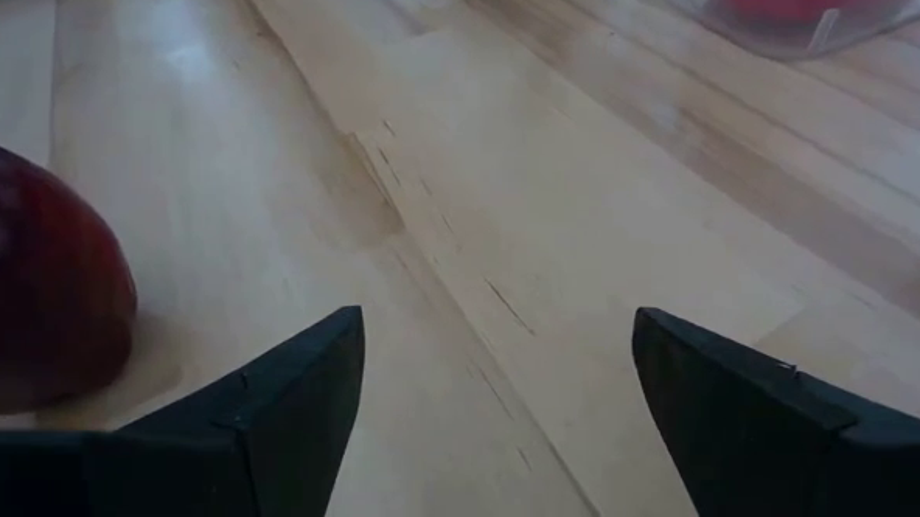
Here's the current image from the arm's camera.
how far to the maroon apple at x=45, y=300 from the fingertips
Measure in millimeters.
127 mm

